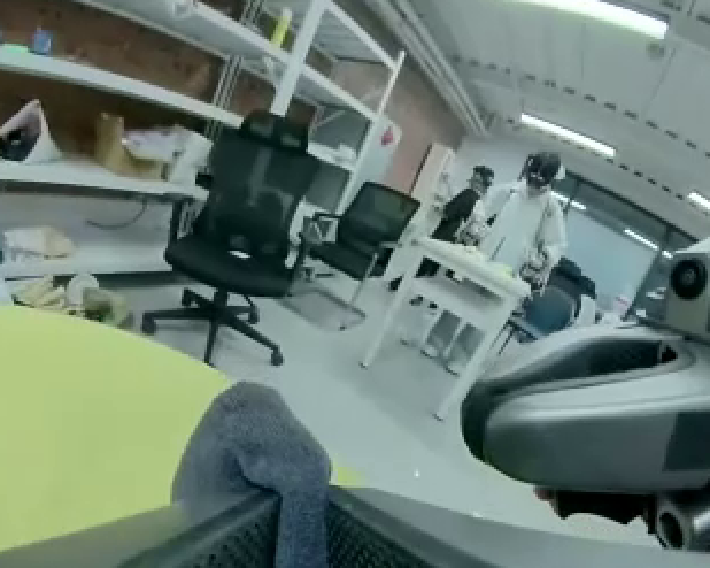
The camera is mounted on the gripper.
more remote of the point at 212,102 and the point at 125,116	the point at 212,102
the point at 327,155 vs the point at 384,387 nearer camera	the point at 384,387
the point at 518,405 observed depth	9 centimeters
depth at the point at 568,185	513 centimeters
